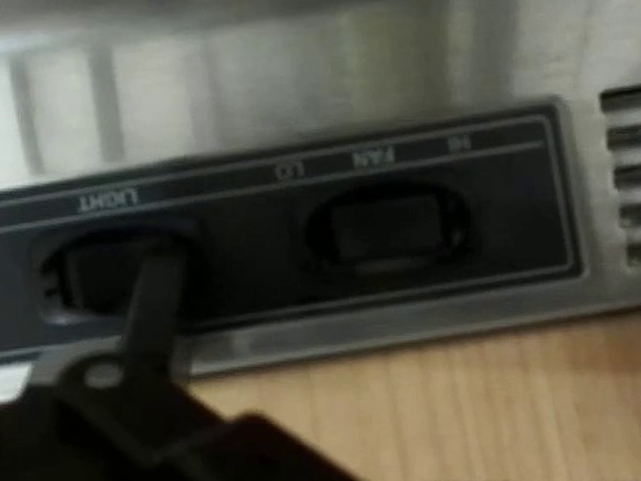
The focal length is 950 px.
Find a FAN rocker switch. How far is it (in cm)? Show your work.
Location: (389, 229)
Opposite edges: (306, 237), (468, 219)
Size in pixels = sqrt((468 - 306)**2 + (237 - 219)**2) = 163 px
Actual size ~ 2.7 cm
Depth = focal length * actual size / size in pixels = 950 * 2.7 / 163 = 15.7 cm
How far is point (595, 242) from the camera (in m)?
0.160
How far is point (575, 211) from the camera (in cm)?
16.0
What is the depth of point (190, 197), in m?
0.163
